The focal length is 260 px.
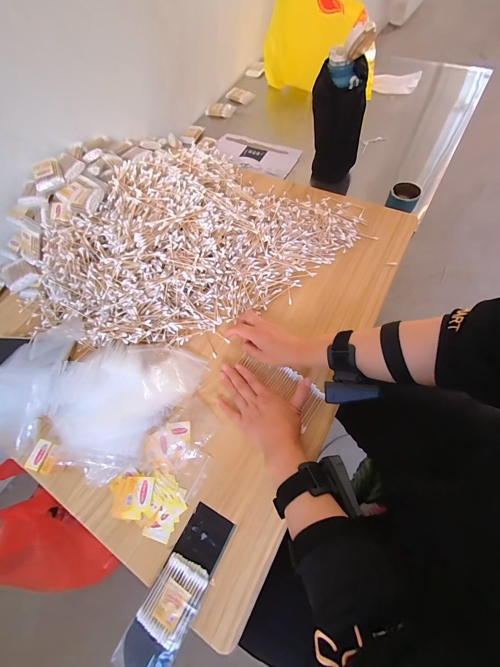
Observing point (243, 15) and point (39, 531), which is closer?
point (39, 531)

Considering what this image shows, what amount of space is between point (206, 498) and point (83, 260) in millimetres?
459

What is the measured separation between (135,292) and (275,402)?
30.0 centimetres

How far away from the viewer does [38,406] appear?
0.425 meters

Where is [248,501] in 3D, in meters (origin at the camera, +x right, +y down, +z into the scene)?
(-0.002, 0.235, 0.359)

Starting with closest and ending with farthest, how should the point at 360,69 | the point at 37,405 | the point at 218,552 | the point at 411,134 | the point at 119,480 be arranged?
the point at 218,552
the point at 119,480
the point at 37,405
the point at 360,69
the point at 411,134

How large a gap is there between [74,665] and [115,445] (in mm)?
1238

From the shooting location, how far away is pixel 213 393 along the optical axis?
432 millimetres

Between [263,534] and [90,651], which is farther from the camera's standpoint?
[90,651]

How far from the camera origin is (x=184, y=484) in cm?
37.4

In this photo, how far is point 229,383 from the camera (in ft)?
1.385

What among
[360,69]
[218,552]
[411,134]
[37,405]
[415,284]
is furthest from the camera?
[415,284]

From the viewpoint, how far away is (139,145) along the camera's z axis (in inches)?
27.06

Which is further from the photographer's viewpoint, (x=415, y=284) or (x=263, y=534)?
(x=415, y=284)

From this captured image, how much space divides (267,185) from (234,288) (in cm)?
33.3

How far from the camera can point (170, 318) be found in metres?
0.469

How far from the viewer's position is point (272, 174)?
0.749 meters

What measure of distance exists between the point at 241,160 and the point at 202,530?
908mm

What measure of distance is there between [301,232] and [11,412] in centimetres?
62.9

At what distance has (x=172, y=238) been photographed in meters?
0.440

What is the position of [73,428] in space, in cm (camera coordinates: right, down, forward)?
(-26.0, 14.0, 37.8)

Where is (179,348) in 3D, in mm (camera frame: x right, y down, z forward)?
(-127, 27, 459)

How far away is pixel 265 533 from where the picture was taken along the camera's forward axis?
0.342 meters
